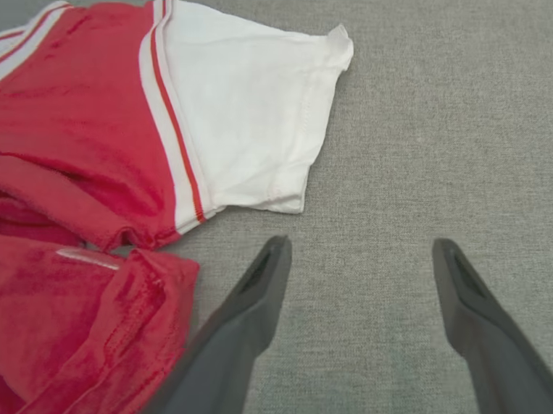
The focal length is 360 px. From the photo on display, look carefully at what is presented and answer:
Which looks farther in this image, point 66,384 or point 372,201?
point 372,201

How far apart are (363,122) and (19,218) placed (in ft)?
0.590

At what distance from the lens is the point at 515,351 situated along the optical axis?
62mm

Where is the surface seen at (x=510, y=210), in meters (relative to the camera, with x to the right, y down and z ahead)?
(0.126, 0.002, 0.173)

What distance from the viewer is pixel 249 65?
219mm

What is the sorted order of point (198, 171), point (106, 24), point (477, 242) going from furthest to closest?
point (106, 24) > point (198, 171) > point (477, 242)

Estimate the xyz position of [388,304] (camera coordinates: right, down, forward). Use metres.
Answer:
(0.054, 0.048, 0.166)

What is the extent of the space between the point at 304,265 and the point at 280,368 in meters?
0.048

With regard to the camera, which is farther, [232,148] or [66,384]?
[232,148]

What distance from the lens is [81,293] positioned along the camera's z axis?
0.165 metres

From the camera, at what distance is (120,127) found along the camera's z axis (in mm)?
213

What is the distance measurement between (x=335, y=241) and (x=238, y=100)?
9.8cm

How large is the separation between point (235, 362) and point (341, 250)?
11.4cm

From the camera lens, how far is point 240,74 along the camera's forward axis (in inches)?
8.57

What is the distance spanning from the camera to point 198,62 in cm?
22.6

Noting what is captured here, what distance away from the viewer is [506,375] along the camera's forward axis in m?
0.059

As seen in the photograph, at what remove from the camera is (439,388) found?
15.1cm

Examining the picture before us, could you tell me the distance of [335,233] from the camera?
0.182m

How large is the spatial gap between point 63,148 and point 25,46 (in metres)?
0.095

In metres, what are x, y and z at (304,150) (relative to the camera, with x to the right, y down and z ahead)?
(0.015, -0.031, 0.196)

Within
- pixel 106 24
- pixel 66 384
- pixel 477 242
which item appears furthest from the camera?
pixel 106 24

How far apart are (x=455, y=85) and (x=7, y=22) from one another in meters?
0.309

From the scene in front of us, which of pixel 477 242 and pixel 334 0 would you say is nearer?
pixel 477 242
